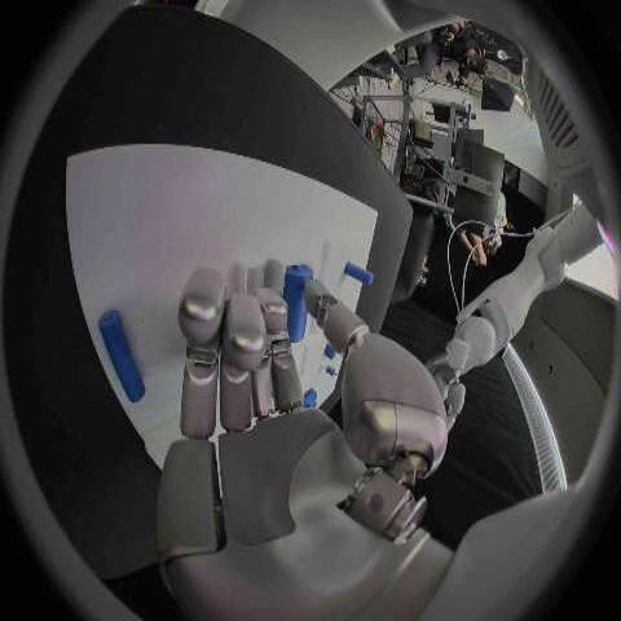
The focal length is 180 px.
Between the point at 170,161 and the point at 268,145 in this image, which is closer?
the point at 170,161

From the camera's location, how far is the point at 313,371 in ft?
1.01

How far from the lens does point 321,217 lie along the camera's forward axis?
0.18 meters

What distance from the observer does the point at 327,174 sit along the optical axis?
0.558 ft

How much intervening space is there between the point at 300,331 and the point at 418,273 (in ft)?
4.92

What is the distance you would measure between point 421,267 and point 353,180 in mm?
1401

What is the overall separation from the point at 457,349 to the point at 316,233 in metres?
0.33

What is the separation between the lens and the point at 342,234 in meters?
0.22

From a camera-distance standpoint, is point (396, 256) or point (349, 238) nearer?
point (349, 238)

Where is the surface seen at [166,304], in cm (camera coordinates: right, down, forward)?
(-9.3, -0.2, 9.4)

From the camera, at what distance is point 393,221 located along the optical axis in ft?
1.30

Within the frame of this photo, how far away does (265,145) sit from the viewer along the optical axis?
0.11 m

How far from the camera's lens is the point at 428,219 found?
3.516 ft

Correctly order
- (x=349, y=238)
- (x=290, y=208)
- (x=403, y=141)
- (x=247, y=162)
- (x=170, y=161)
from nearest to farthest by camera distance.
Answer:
(x=170, y=161) < (x=247, y=162) < (x=290, y=208) < (x=349, y=238) < (x=403, y=141)

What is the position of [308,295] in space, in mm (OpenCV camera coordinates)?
(2, -8, 132)

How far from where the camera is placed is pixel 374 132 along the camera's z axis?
1076mm

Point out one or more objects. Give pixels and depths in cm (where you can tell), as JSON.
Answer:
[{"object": "longer blue bar", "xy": [123, 356]}, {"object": "board", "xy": [168, 233], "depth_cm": 8.2}]

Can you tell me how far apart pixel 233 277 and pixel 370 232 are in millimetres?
258
